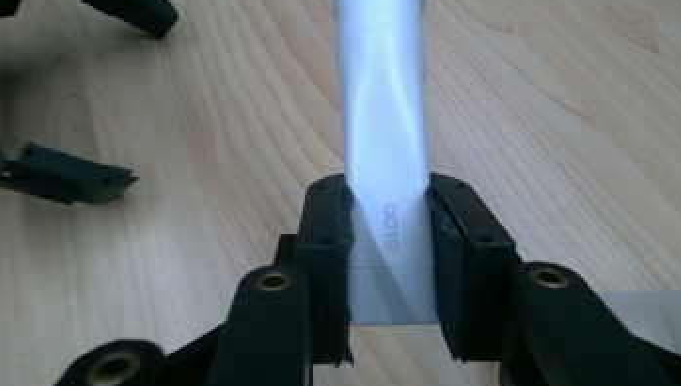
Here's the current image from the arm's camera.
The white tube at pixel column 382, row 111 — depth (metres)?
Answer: 0.107 m
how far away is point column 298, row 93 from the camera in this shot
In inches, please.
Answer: 8.3 in
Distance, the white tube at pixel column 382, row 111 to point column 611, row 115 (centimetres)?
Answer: 15.5 cm
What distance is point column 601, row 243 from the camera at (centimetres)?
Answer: 17.7 cm
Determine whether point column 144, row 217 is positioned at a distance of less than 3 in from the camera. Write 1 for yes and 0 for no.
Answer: 0
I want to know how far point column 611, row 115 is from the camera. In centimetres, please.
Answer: 20.3 cm
